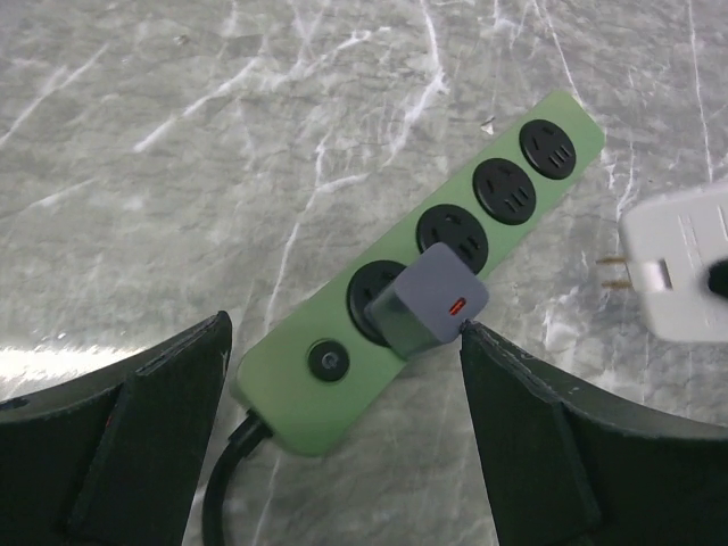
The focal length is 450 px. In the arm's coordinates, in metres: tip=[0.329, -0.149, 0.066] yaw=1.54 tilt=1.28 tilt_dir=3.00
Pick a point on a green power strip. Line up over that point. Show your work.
Green power strip: at (309, 412)
Going straight down, the gripper lands at: (326, 342)
Offset right in the picture: about -0.004 m
Offset up in the picture: about -0.025 m
Picture right, in the arm's axes = (cos(yaw), sin(yaw)) = (cos(1.54), sin(1.54)) = (0.031, 1.000)
Picture up, in the arm's axes = (-sin(yaw), cos(yaw)) = (-1.000, 0.031)
Move = offset right * picture right + offset up * picture up = -0.004 * (0.031, 1.000) + (-0.025) * (-1.000, 0.031) = (0.025, -0.005) m
Goal = tip + move = (0.329, -0.149) + (0.025, -0.005) = (0.354, -0.154) m
Length of the move = sqrt(0.025^2 + (-0.005)^2) = 0.025 m
Lined up to begin with (within 0.02 m)? 0.025 >= 0.02, so no
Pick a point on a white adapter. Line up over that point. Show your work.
White adapter: at (673, 236)
Going straight down, the gripper lands at: (326, 342)
Offset right in the picture: about 0.132 m
Offset up in the picture: about 0.045 m
Picture right, in the arm's axes = (cos(yaw), sin(yaw)) = (cos(1.54), sin(1.54)) = (0.031, 1.000)
Picture up, in the arm's axes = (-sin(yaw), cos(yaw)) = (-1.000, 0.031)
Move = offset right * picture right + offset up * picture up = 0.132 * (0.031, 1.000) + 0.045 * (-1.000, 0.031) = (-0.041, 0.133) m
Goal = tip + move = (0.329, -0.149) + (-0.041, 0.133) = (0.288, -0.016) m
Length of the move = sqrt((-0.041)^2 + 0.133^2) = 0.139 m
Lined up to begin with (within 0.02 m)? 0.139 >= 0.02, so no
